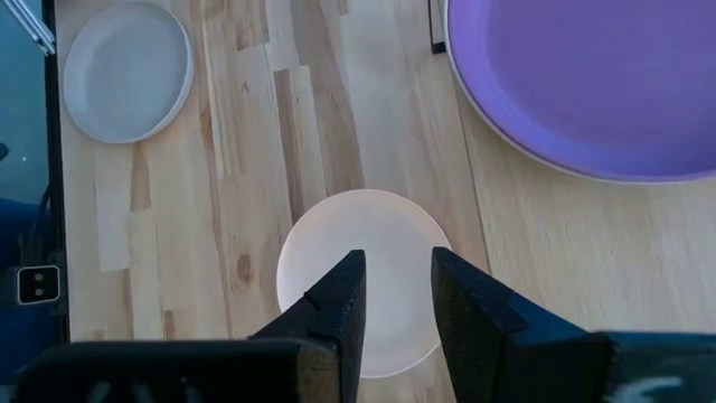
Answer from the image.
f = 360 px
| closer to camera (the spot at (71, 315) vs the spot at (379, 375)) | the spot at (379, 375) |
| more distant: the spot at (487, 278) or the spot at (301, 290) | the spot at (301, 290) |
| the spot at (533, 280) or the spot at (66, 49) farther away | the spot at (66, 49) |
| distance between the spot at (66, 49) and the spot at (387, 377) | 60 cm |
